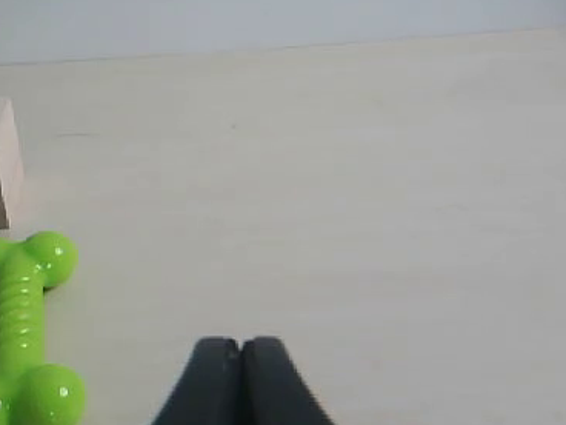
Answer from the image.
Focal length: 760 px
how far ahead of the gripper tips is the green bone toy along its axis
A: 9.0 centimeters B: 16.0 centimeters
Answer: B
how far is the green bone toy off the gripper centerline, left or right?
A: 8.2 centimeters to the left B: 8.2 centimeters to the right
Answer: A
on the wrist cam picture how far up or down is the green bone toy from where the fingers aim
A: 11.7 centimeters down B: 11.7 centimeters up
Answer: A
